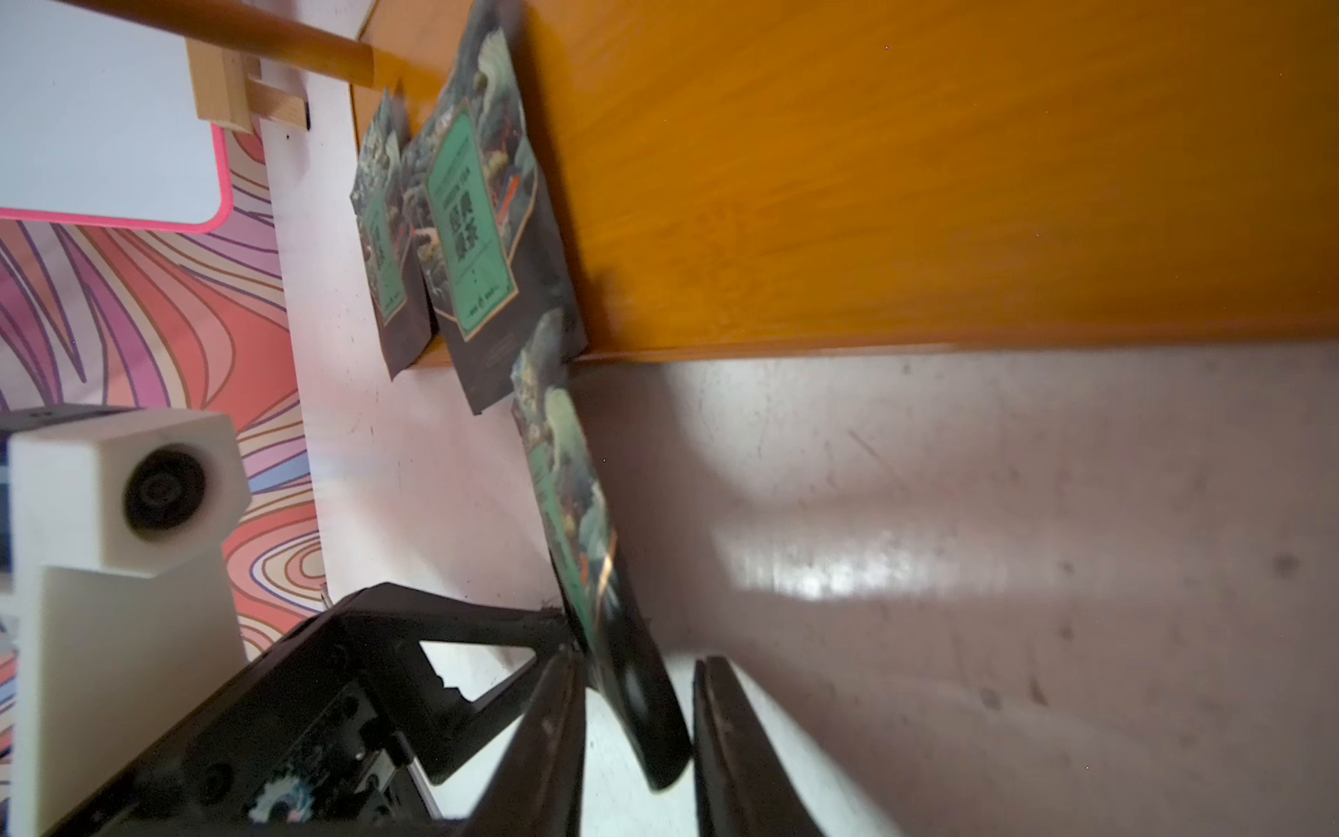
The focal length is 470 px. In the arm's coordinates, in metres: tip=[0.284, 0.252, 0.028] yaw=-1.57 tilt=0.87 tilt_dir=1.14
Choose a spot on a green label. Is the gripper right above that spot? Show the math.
Green label: pixel (481, 283)
Where the gripper would land: (649, 685)
Offset right in the image ~ -0.070 m
Offset up in the image ~ 0.080 m
Image right, in the arm's axes = (cos(yaw), sin(yaw)) = (cos(-1.57), sin(-1.57)) = (0.001, -1.000)
Image up, in the arm's axes = (-sin(yaw), cos(yaw)) = (1.000, 0.001)
Move = offset right * image right + offset up * image up = -0.070 * (0.001, -1.000) + 0.080 * (1.000, 0.001) = (0.080, 0.070) m
New position = tip + move = (0.284, 0.252) + (0.080, 0.070) = (0.364, 0.322) m
Distance to move = sqrt(0.080**2 + 0.070**2) = 0.106 m
Lined up (within 0.02 m)? 0.106 >= 0.02, so no
